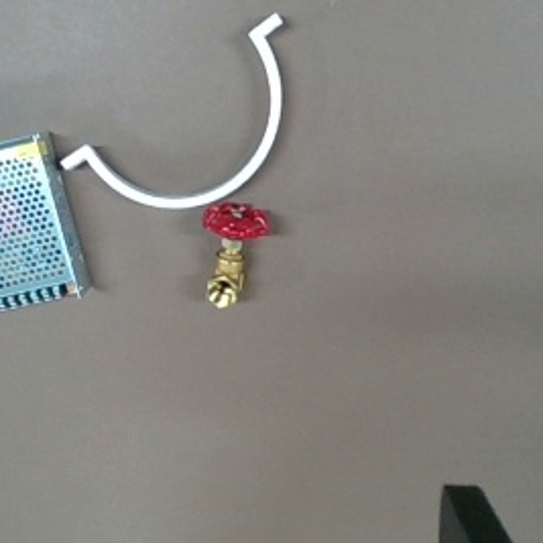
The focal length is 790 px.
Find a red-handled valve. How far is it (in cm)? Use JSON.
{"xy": [238, 222], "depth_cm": 58.8}
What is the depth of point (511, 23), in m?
0.591
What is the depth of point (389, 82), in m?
0.602
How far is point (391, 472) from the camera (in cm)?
66.3
